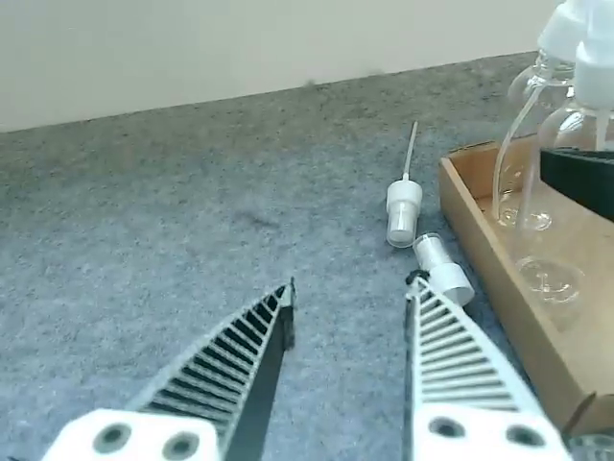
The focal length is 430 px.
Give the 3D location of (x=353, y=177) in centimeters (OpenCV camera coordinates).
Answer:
(3.5, -4.0, 32.2)

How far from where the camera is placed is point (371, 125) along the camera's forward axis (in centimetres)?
36.5

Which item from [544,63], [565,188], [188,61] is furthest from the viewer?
[188,61]

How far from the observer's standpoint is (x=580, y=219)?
258 mm

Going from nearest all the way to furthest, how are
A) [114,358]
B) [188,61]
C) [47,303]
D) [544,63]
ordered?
[544,63]
[114,358]
[47,303]
[188,61]

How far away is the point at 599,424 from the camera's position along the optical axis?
0.18m

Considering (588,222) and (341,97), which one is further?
(341,97)

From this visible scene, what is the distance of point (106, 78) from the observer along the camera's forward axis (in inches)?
16.93

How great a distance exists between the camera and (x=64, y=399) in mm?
235

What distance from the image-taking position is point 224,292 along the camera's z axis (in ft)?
0.88

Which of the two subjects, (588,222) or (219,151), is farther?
(219,151)

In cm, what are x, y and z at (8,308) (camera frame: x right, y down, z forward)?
(-19.8, 5.2, 28.9)

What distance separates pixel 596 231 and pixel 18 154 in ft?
1.62

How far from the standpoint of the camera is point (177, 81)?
0.43 metres

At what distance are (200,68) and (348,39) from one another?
14.5 cm

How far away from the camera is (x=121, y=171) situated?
14.94 inches

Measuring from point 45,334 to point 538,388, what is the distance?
274mm

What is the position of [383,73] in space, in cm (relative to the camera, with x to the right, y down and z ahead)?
(7.4, -15.2, 42.1)

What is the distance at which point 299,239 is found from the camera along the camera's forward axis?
11.30 inches

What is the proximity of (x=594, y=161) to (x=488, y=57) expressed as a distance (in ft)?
1.01

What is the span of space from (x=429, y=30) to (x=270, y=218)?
236 millimetres

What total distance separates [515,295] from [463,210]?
59 millimetres

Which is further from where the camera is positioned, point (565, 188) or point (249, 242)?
point (249, 242)
